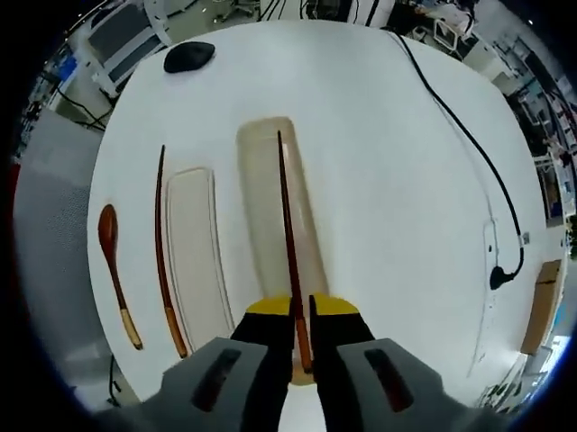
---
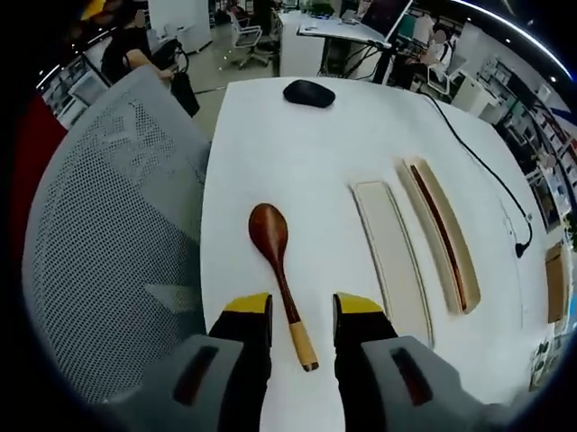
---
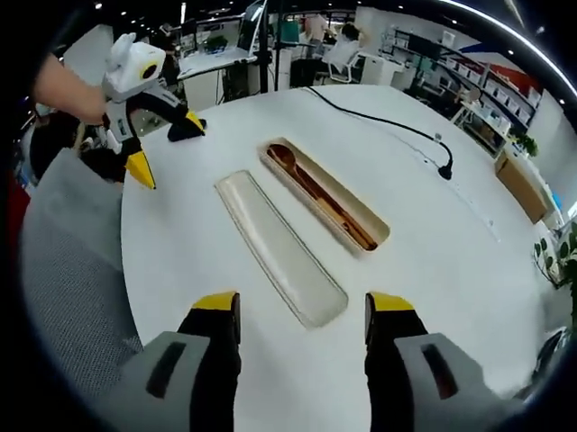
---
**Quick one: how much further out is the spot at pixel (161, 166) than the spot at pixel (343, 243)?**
7.3 centimeters.

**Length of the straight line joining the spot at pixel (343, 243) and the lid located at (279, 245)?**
7.7 centimeters.

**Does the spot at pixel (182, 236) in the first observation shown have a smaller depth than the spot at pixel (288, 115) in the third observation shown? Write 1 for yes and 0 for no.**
1

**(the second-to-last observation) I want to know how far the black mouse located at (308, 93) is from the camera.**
30.6 centimeters.

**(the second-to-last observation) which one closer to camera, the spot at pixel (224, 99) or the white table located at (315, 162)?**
The white table located at (315, 162).

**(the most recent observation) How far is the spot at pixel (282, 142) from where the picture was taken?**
30.5 centimeters.

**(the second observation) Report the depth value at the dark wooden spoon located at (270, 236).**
18.8 centimeters.

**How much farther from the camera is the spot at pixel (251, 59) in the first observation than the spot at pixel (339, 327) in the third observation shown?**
3.8 centimeters.

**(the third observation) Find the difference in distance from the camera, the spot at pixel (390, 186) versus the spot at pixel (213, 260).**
9.2 centimeters.

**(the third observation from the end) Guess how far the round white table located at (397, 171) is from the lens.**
17.6 centimeters.

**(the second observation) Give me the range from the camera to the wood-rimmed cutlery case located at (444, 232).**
20.3 centimeters.

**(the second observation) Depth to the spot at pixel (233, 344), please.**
5.9 centimeters.

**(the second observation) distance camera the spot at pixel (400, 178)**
25.0 centimeters.

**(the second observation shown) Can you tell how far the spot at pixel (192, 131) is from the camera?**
23.6 centimeters.

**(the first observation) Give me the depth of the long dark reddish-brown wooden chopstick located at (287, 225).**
15.6 centimeters.

